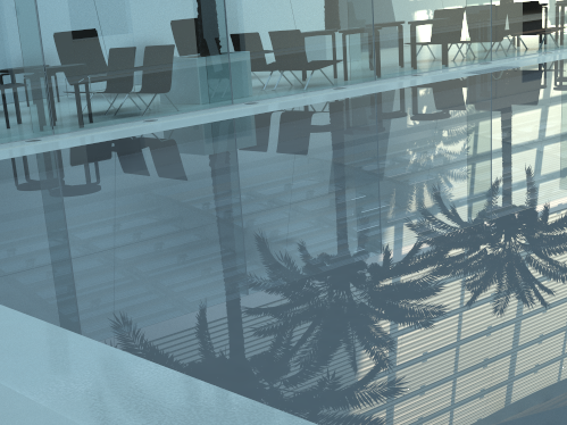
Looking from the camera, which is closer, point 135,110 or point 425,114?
point 425,114

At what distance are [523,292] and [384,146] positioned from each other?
191 inches

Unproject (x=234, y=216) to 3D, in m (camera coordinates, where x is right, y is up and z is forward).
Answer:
(-0.33, -0.03, 6.64)

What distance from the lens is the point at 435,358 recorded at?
375cm

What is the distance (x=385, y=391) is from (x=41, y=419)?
1.20m

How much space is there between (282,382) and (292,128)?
25.1 feet

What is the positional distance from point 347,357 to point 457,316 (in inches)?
25.4

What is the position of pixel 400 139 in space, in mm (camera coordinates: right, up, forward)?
(1085, 669, 9604)

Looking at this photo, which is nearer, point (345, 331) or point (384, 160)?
point (345, 331)

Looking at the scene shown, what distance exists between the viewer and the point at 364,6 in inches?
609

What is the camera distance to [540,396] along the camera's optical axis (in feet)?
10.9

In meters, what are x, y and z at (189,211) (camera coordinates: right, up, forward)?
(-0.66, 0.00, 6.92)

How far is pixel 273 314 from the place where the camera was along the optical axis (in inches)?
175

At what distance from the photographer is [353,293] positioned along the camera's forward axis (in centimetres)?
467

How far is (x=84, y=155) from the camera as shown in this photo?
10.4 metres

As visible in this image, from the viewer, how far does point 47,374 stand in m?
3.78

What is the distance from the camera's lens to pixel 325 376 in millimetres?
3631

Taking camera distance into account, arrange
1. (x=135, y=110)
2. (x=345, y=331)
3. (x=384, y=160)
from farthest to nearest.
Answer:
(x=135, y=110) > (x=384, y=160) > (x=345, y=331)

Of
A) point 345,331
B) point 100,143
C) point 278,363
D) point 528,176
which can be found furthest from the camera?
point 100,143

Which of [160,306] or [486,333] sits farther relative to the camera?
[160,306]

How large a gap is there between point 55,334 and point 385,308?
147 cm

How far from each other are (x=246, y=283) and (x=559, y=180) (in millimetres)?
2947

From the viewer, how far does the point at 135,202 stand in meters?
7.43
